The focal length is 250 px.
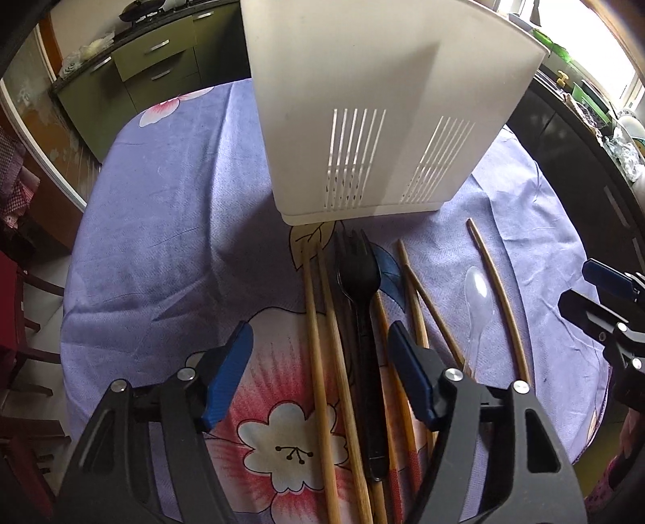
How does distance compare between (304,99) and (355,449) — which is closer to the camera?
(304,99)

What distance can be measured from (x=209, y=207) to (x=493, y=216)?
0.251 metres

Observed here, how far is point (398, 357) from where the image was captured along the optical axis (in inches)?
3.97

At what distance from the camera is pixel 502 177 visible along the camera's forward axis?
21.5cm

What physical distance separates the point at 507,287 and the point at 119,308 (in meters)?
0.314

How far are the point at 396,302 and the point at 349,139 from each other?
0.346 feet

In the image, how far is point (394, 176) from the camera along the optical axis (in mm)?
136

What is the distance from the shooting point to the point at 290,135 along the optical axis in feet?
0.323

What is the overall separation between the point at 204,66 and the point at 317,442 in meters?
1.837

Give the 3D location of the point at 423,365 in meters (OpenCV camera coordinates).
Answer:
(0.039, 0.038, 0.083)

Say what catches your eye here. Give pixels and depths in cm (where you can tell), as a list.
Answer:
- white slotted utensil holder (374, 108): 8.9 cm
- clear plastic spoon (477, 298)
- stove (160, 12)
- black plastic fork (360, 290): 14.8 cm
- purple flowered tablecloth (169, 225): 17.5 cm

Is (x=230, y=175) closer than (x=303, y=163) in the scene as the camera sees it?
No

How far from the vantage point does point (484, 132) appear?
0.102 m

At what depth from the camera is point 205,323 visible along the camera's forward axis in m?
0.146

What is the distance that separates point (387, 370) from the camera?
0.140 m

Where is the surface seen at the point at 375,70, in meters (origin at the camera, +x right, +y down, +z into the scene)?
(0.021, -0.073, 0.070)

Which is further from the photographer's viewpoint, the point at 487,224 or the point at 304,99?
the point at 487,224

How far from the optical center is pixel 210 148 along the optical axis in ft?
0.681
